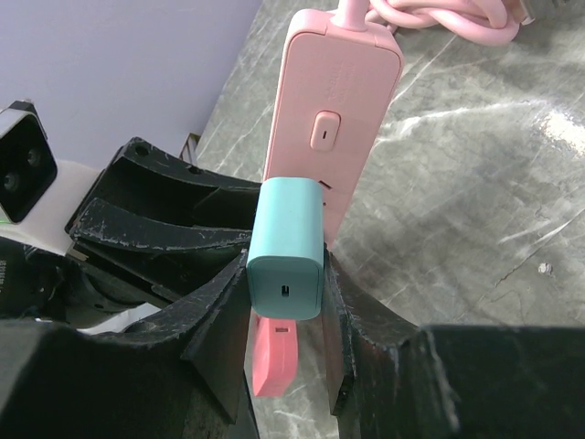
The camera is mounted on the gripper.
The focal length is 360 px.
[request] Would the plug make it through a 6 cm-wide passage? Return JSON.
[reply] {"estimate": true}
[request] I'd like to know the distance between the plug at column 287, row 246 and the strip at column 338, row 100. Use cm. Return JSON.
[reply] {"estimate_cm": 6.1}
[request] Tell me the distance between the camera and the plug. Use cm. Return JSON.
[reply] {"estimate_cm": 12.3}
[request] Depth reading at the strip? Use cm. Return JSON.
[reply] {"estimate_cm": 13.9}
